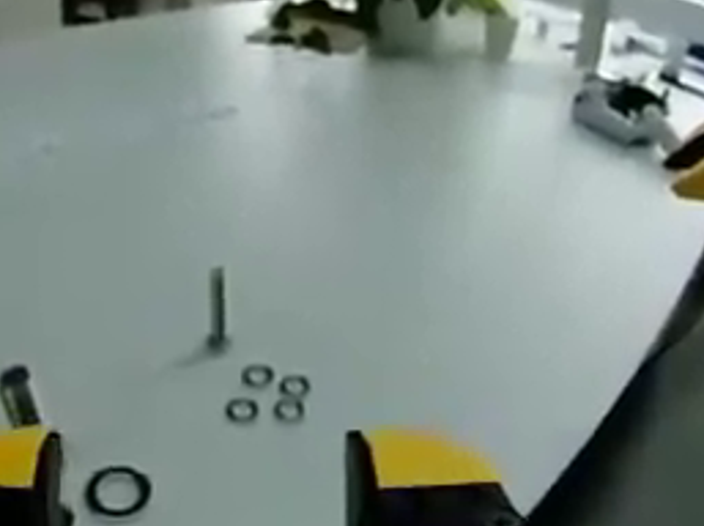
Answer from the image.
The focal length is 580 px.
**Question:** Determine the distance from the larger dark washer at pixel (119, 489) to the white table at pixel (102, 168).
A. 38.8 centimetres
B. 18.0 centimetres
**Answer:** A.

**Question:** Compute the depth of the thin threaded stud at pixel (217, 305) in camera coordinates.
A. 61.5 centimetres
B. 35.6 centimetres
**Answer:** B.

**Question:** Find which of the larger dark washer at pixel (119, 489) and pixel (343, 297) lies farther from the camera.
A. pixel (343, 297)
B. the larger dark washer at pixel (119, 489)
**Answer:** A.

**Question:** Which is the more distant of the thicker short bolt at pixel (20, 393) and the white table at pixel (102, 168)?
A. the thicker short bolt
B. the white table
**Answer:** B.

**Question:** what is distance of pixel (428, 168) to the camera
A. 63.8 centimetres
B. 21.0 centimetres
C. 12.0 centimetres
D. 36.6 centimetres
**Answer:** A.

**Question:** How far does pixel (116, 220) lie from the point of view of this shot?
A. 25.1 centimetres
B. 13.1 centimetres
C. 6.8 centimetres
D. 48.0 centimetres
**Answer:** D.

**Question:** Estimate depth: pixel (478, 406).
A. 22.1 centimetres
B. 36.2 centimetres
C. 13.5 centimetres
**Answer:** B.

